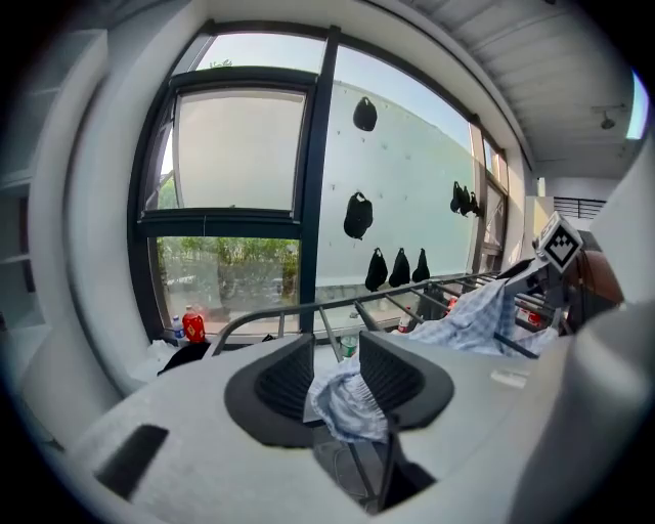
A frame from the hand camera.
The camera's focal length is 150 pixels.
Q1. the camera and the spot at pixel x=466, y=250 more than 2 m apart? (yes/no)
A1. No.

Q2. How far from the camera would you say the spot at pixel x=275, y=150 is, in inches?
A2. 26.3

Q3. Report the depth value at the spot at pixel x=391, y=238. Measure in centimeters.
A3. 93.4

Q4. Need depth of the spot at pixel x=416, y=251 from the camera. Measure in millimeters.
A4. 1019

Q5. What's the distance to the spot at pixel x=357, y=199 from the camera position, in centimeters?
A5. 81.5

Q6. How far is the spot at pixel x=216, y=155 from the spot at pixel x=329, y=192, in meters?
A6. 0.629

